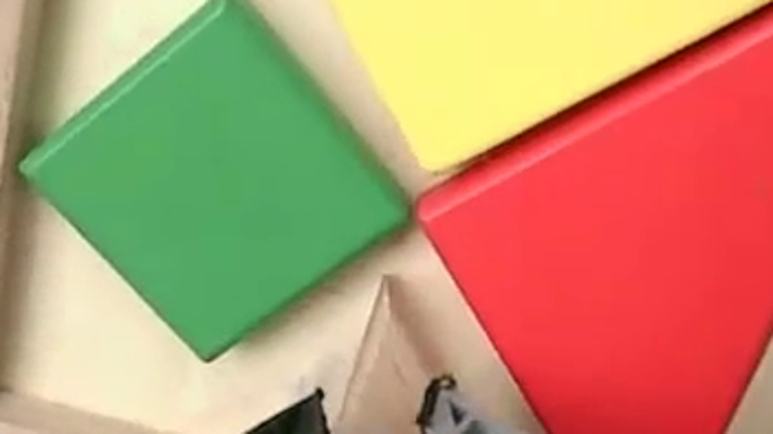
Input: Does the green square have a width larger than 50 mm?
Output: no
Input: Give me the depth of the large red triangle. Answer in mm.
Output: approx. 127 mm
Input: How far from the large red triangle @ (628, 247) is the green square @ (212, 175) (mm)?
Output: approx. 53 mm
